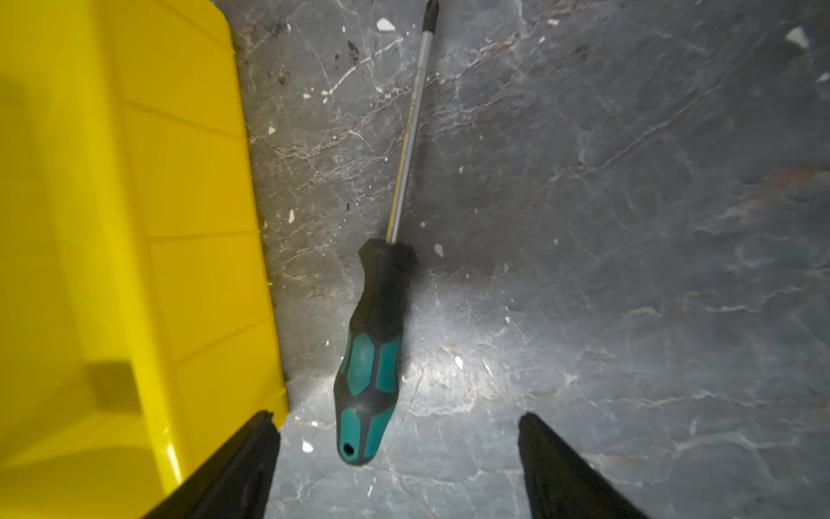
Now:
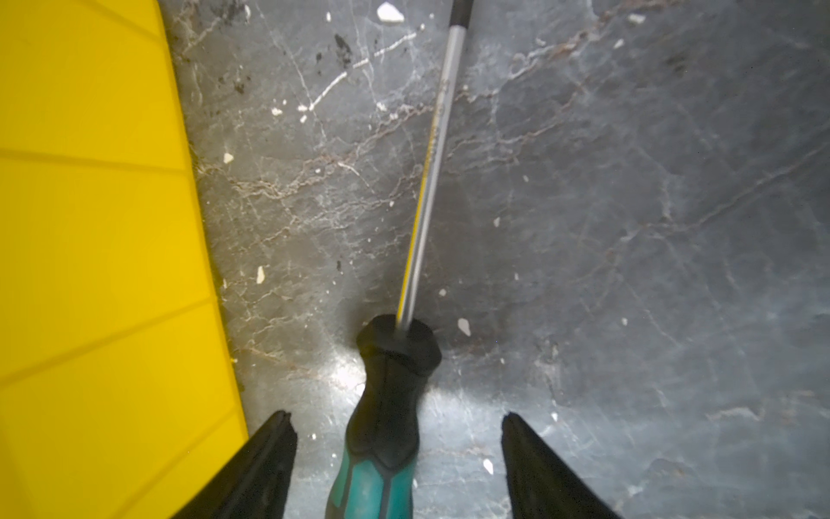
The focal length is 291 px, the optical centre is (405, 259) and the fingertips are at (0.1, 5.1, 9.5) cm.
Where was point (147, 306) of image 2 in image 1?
[218, 222]
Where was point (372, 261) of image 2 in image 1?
[372, 202]
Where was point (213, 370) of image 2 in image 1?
[256, 284]
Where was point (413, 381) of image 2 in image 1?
[397, 275]
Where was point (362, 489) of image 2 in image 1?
[360, 355]
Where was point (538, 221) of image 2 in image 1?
[490, 168]
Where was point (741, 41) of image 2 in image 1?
[625, 35]
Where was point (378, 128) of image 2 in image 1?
[377, 105]
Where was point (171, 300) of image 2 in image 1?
[231, 224]
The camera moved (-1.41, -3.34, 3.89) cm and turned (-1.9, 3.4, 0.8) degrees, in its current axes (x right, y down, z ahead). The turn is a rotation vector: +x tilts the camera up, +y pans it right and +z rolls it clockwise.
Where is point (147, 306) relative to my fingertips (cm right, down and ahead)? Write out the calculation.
Same point in image 1: (218, 222)
Lens distortion: small
Corrected for the turn = (218, 222) rotated by (1.9, -3.4, -0.8) degrees = (191, 213)
Disparity in y = 213 - 306 = -93 px
Pixels from centre = 213 - 259 = -46 px
Depth = (focal length * move down - pixels from centre * move ahead) / disparity = (291 * (-3.34) - (-46) * 3.89) / (-93) = (-971.94 - (-178.94)) / (-93) = -793 / (-93) = 8.5 cm
Right of the camera = (x - centre x) * depth / focal length = (147 - 405) * 8.5 / 291 = -7.5 cm
Down from the camera = (y - centre y) * depth / focal length = (306 - 259) * 8.5 / 291 = 1.4 cm
From the fingertips = (right, down, depth) - fingertips = (-7.5, 1.4, 8.5) - (0.1, 5.1, 9.5) = (-7.6, -3.7, -1.0) cm
Between the fingers? no
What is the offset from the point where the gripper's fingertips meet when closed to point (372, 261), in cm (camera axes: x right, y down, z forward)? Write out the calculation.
Same point in image 1: (372, 202)
Lens distortion: small, but non-square pixels can throw off triangulation
Estimated depth: about 11.3 cm
Right of the camera = (x - centre x) * depth / focal length = (372 - 405) * 11.3 / 291 = -1.3 cm
Down from the camera = (y - centre y) * depth / focal length = (261 - 259) * 11.3 / 291 = 0.1 cm
From the fingertips = (right, down, depth) - fingertips = (-1.3, 0.1, 11.3) - (0.1, 5.1, 9.5) = (-1.4, -5.0, 1.8) cm
Between the fingers? no
